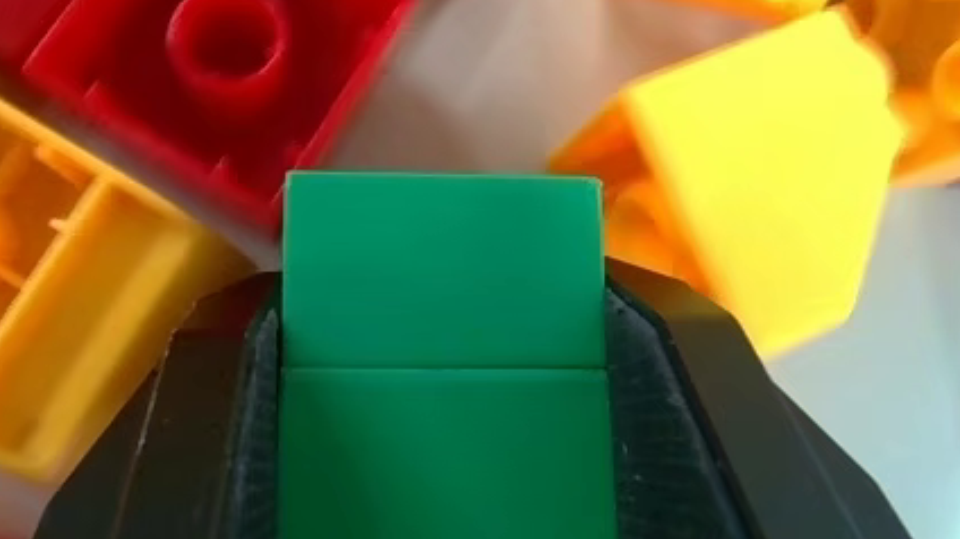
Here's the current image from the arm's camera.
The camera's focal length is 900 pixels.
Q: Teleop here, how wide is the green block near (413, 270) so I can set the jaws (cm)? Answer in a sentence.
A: I'd put it at 1.9 cm.
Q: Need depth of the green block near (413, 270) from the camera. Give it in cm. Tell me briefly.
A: Somewhere near 8.6 cm.
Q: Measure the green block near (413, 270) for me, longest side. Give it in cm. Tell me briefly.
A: About 3.1 cm, I think.
